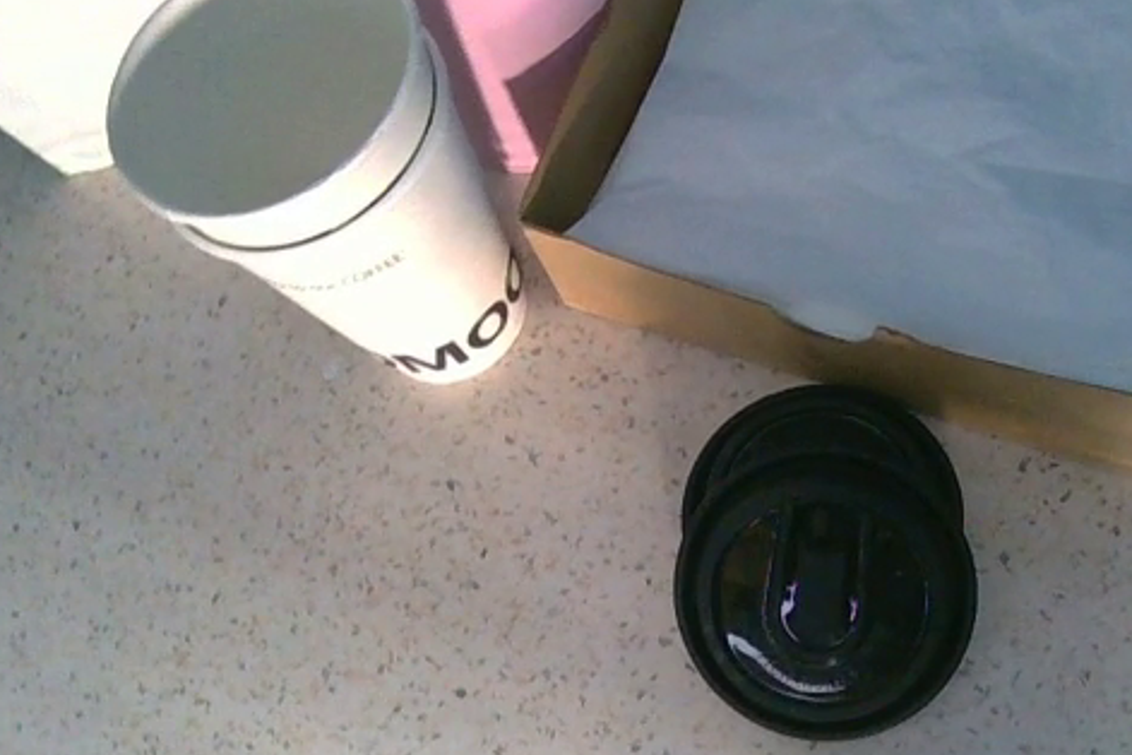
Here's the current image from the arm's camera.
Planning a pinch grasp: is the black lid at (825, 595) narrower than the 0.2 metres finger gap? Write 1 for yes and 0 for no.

1

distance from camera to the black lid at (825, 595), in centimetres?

26.7

